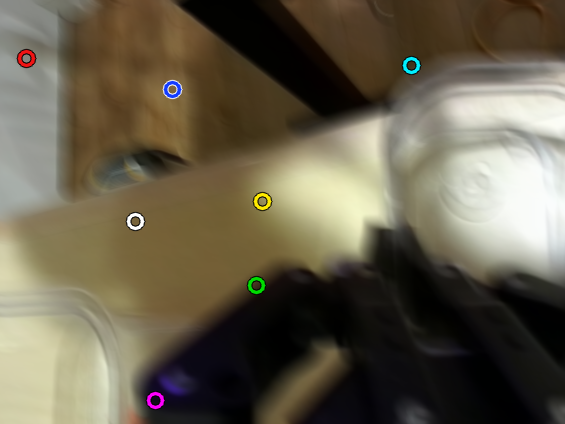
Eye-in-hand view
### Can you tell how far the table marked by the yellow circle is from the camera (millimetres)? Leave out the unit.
252

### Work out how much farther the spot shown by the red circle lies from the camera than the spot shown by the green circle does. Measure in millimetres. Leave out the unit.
1420

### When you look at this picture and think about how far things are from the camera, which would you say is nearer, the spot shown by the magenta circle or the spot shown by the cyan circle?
spot shown by the magenta circle

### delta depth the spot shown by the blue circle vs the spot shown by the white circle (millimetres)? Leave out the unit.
1095

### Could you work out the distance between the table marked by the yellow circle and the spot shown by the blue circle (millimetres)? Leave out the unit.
1251

